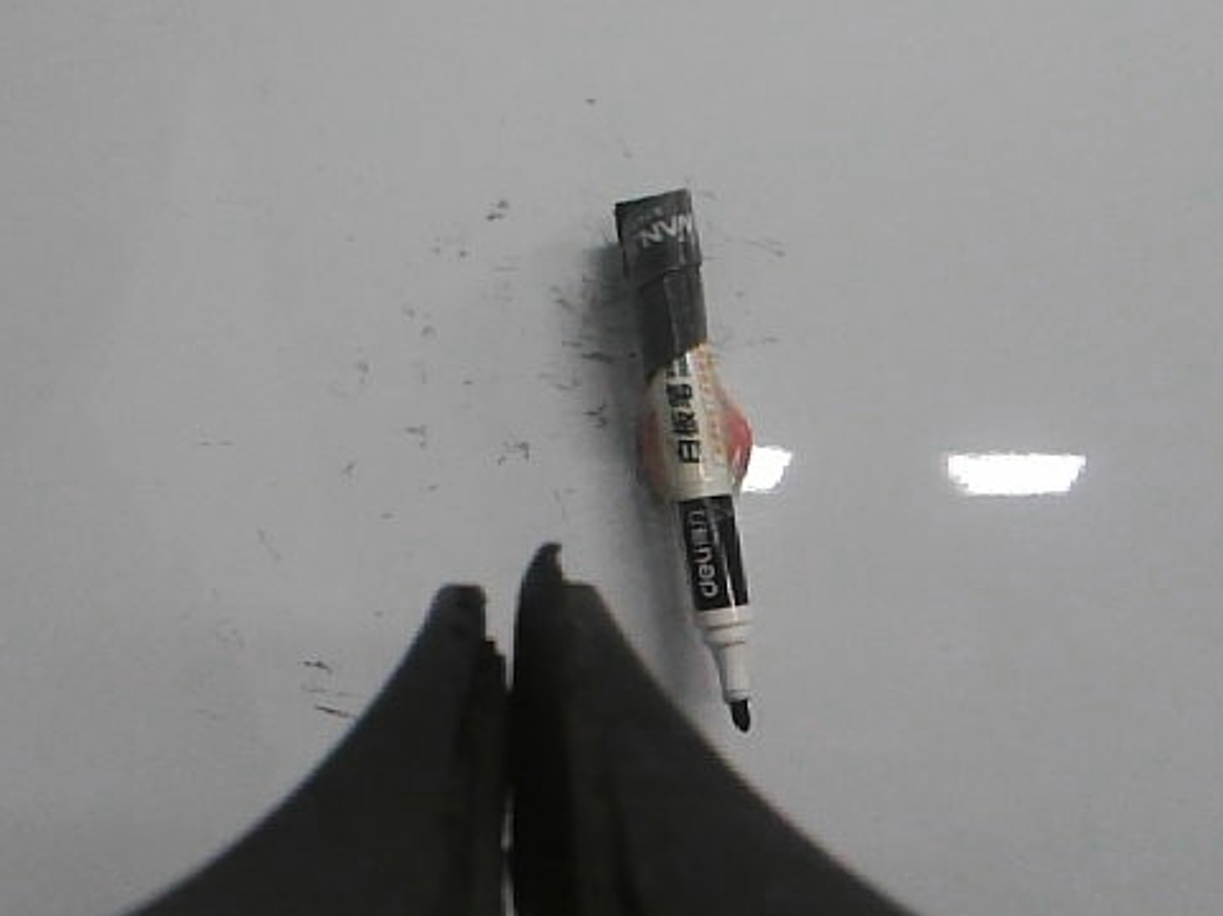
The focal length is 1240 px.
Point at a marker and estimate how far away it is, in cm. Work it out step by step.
Location: (692, 431)
Endpoints: (645, 467), (746, 456)
Span in pixels = √((746 - 645)² + (467 - 456)²) = 102 px
True span ≈ 2.7 cm
Distance from the camera = focal length · true span / span in pixels = 1240 · 2.7 / 102 = 32.8 cm
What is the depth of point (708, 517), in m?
0.32
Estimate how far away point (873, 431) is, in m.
0.34
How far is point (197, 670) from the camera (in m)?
0.35
